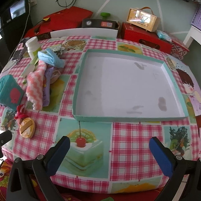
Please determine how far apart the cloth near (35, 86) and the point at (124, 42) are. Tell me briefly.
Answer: About 41.0 centimetres.
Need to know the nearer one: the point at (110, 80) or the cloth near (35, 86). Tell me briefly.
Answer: Pretty sure it's the cloth near (35, 86).
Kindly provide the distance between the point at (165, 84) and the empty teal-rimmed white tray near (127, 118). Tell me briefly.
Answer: It's about 20.5 centimetres.
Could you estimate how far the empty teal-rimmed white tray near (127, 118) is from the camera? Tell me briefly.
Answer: It's 18.6 centimetres away.
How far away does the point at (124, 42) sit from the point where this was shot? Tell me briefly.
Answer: It's roughly 38.6 centimetres from the lens.
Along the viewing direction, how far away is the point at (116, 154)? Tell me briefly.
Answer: I'd estimate 16.2 centimetres.
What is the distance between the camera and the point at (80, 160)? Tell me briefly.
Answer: The point at (80, 160) sits about 15.4 centimetres away.
